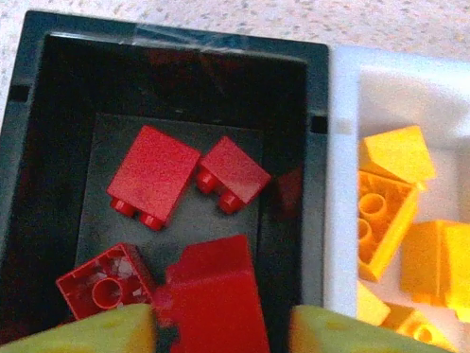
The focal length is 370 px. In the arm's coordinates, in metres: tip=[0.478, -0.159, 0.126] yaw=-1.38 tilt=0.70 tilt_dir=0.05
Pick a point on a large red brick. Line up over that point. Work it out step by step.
Large red brick: at (218, 336)
Going straight down, the gripper lands at: (221, 324)
Gap right in the image ≈ -0.001 m
Gap up in the image ≈ -0.003 m
Image right, in the arm's axes = (cos(yaw), sin(yaw)) = (cos(-1.38), sin(-1.38)) = (0.190, -0.982)
Image up, in the arm's axes = (-sin(yaw), cos(yaw)) = (0.982, 0.190)
Move = gap right × image right + gap up × image up = -0.001 × (0.190, -0.982) + (-0.003) × (0.982, 0.190) = (-0.003, 0.000) m
Target = tip + move = (0.478, -0.159) + (-0.003, 0.000) = (0.475, -0.159) m
Distance to move = √((-0.003)² + 0.000²) = 0.003 m
Lined up before the move (within 0.02 m)? 0.003 < 0.02, so yes
